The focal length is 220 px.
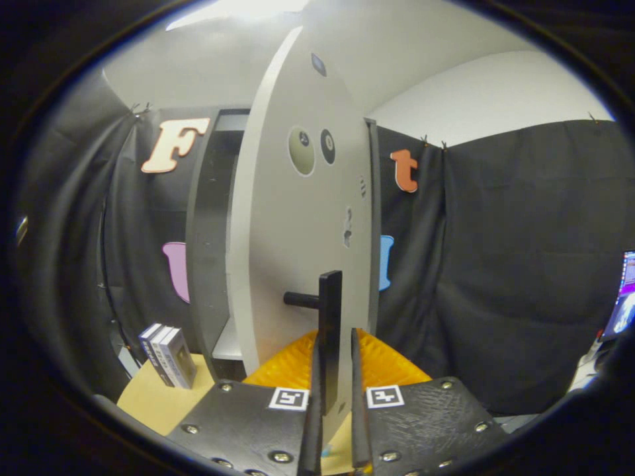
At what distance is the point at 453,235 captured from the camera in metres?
1.14

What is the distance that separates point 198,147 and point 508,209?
1.52 meters

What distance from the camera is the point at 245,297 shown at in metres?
0.11

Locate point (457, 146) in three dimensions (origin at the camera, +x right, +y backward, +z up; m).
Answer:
(0.900, -1.093, 0.716)

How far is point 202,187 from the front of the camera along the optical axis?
404mm

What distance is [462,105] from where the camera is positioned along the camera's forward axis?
44.40 inches

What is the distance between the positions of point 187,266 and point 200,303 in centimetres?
9.2

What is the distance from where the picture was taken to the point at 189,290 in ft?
1.17

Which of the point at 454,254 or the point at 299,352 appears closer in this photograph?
the point at 299,352

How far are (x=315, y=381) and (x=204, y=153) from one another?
486 mm

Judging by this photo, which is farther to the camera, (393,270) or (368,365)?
(393,270)

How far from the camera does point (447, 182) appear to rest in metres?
1.19

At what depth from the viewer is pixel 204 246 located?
1.421ft

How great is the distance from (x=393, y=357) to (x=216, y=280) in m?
0.51

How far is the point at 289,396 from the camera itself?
0.210 feet

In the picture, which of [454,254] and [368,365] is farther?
[454,254]

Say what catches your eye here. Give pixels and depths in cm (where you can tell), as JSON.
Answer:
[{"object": "light shelf", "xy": [229, 343], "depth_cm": 42.2}, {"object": "tan tabletop", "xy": [160, 400]}, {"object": "lit monitor", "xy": [632, 291]}, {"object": "pale grey cabinet door", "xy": [301, 219]}]

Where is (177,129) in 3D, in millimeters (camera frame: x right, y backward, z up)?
(-672, -731, 584)
